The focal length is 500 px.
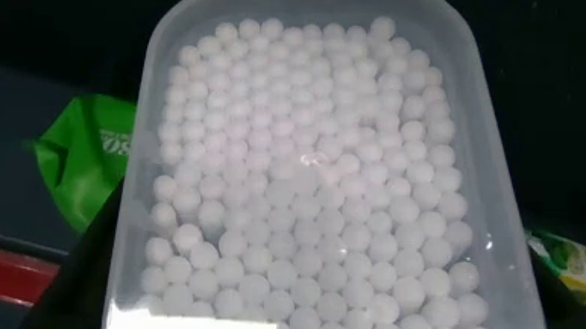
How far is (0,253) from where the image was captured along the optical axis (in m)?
0.306

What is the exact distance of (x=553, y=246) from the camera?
0.363 m

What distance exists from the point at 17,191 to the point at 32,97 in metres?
0.081

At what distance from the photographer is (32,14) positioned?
405 millimetres

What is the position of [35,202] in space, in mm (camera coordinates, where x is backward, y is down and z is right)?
(-324, 26, -176)

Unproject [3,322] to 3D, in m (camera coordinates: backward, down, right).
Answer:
(-0.645, 0.218, -0.400)

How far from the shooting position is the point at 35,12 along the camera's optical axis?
0.407 meters

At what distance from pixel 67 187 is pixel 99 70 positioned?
203 millimetres

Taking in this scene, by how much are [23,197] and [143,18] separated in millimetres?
197

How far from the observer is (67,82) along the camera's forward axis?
38.3cm

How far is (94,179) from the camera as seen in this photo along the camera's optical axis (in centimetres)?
22.6

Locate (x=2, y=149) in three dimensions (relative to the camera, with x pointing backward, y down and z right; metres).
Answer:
(-0.338, -0.011, -0.207)

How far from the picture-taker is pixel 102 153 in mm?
237

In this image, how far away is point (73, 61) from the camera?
395mm

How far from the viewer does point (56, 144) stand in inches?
9.47
